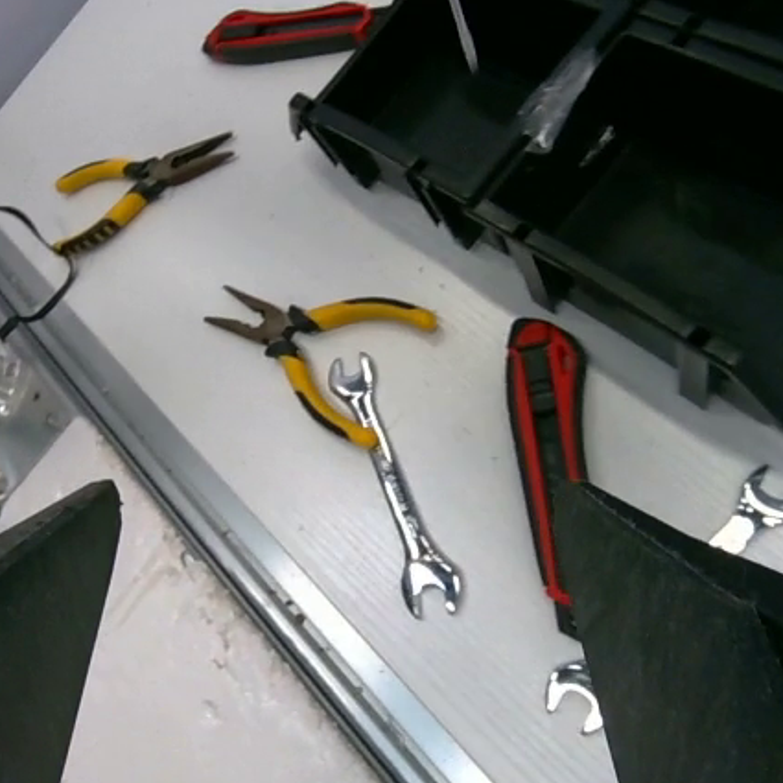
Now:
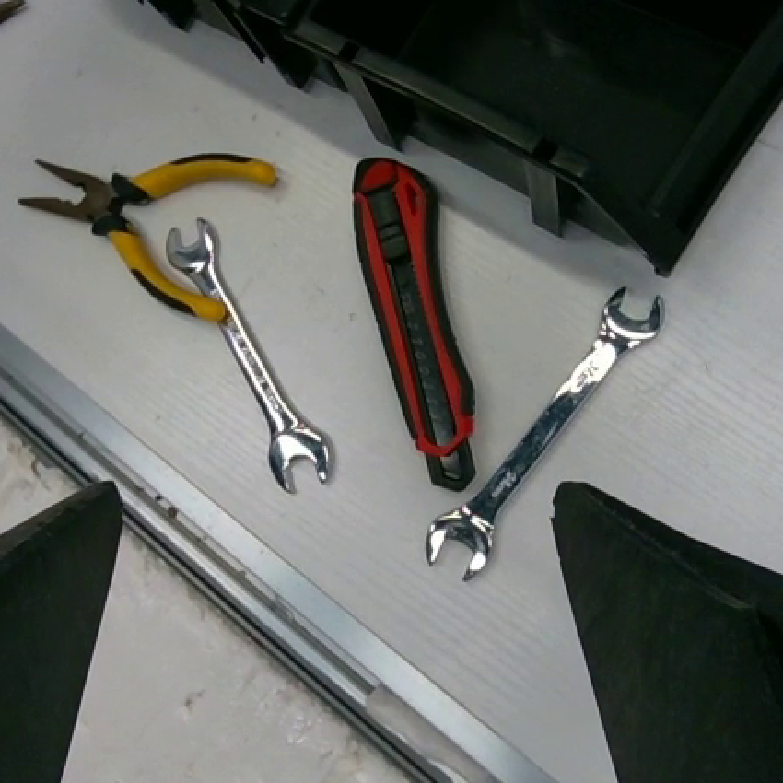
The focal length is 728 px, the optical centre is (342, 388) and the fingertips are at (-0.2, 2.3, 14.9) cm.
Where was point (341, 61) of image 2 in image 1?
[514, 238]
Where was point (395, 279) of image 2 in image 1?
[540, 430]
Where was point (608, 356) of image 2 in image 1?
[746, 530]
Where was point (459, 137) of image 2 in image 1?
[612, 307]
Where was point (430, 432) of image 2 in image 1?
[561, 580]
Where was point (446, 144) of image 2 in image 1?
[599, 311]
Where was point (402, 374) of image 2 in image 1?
[539, 521]
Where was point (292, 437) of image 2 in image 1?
[425, 566]
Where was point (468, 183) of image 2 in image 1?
[618, 350]
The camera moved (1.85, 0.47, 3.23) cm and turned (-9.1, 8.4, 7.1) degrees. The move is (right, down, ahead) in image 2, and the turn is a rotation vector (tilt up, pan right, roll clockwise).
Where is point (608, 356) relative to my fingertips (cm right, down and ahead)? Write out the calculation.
In image 1: (746, 530)
Lens distortion: small, but the point shifts too little to triangulate reliably
Depth by eye: about 30.8 cm
Right of the camera = (x - centre x) * depth / focal length = (608 - 342) * 30.8 / 728 = 11.3 cm
Down from the camera = (y - centre y) * depth / focal length = (356 - 388) * 30.8 / 728 = -1.4 cm
Offset = (right, down, depth) - fingertips = (11.3, -1.4, 30.8) - (-0.2, 2.3, 14.9) = (11.5, -3.7, 15.9) cm
Would closing now pinch that exact spot? no
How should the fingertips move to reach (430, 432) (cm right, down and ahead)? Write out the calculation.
In image 1: (561, 580)
Lens distortion: small, but the point shifts too little to triangulate reliably
Depth by eye: about 31.4 cm
Right of the camera = (x - centre x) * depth / focal length = (430 - 342) * 31.4 / 728 = 3.8 cm
Down from the camera = (y - centre y) * depth / focal length = (432 - 388) * 31.4 / 728 = 1.9 cm
Offset = (right, down, depth) - fingertips = (3.8, 1.9, 31.4) - (-0.2, 2.3, 14.9) = (4.0, -0.4, 16.5) cm
Would closing now pinch that exact spot? no
